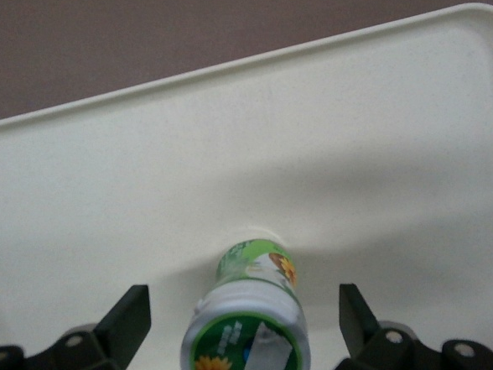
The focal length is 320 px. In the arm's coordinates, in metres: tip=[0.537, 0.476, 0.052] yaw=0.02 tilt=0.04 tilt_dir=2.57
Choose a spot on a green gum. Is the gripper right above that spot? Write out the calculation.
Green gum: at (246, 327)
Going straight down, the gripper lands at: (246, 286)
Offset right in the image ~ 0.003 m
Offset up in the image ~ -0.005 m
Image right, in the arm's axes = (cos(yaw), sin(yaw)) = (cos(0.02), sin(0.02)) = (1.000, 0.020)
Image up, in the arm's axes = (-sin(yaw), cos(yaw)) = (-0.020, 1.000)
Move = offset right * image right + offset up * image up = 0.003 * (1.000, 0.020) + (-0.005) * (-0.020, 1.000) = (0.003, -0.005) m
New position = tip + move = (0.537, 0.476) + (0.003, -0.005) = (0.540, 0.471) m
Length of the move = sqrt(0.003**2 + (-0.005)**2) = 0.006 m
Lined up (within 0.02 m)? 0.006 < 0.02, so yes
